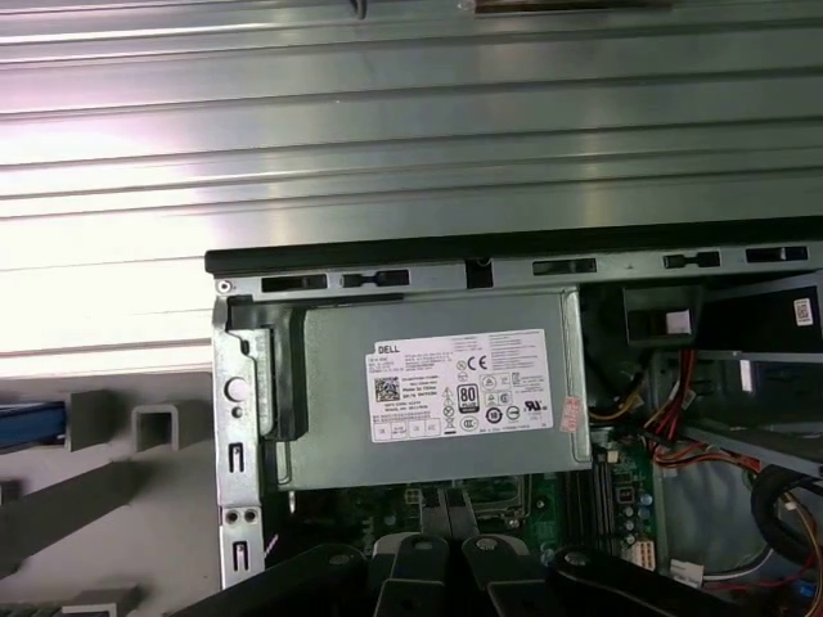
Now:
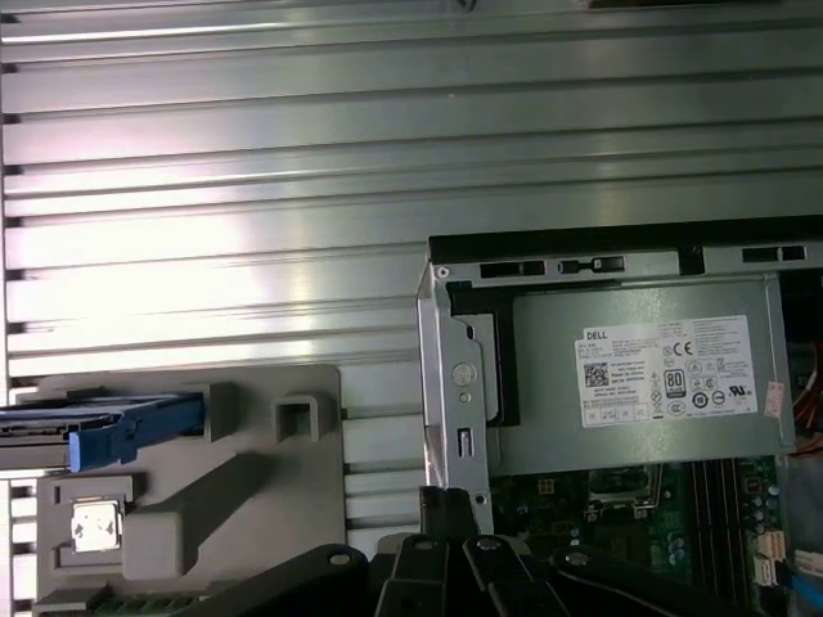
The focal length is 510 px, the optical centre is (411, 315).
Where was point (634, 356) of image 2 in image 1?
[427, 370]
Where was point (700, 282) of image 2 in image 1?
[497, 295]
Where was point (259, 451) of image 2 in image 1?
[133, 459]
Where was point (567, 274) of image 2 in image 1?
[350, 288]
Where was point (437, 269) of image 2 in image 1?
[218, 283]
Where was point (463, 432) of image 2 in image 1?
[235, 447]
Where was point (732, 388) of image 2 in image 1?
[527, 403]
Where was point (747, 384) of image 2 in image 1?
[543, 399]
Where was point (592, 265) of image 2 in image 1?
[375, 278]
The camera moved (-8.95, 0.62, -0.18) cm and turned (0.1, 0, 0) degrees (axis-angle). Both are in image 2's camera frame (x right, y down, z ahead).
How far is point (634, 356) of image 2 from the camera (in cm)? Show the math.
Same point in image 1: (427, 370)
Lens distortion: small
With the camera's turn undone = (427, 370) rotated by (-0.1, 0, 0) degrees = (427, 371)
Parallax in x = 427 - 634 = -207 px
Pixels from centre = 427 - 411 = 16 px
Depth = (focal length * move right - pixels from centre * move ahead) / parallax = (510 * (-8.95) - 16 * (-0.18)) / (-207) = (-4564.5 - (-2.88)) / (-207) = -4561.62 / (-207) = 22.0 cm
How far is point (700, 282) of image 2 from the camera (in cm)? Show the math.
Same point in image 1: (497, 295)
Lens distortion: small
With the camera's turn undone = (497, 295) rotated by (-0.1, 0, 0) degrees = (497, 296)
Parallax in x = 497 - 700 = -203 px
Pixels from centre = 497 - 411 = 86 px
Depth = (focal length * move right - pixels from centre * move ahead) / parallax = (510 * (-8.95) - 86 * (-0.18)) / (-203) = (-4564.5 - (-15.48)) / (-203) = -4549.02 / (-203) = 22.4 cm
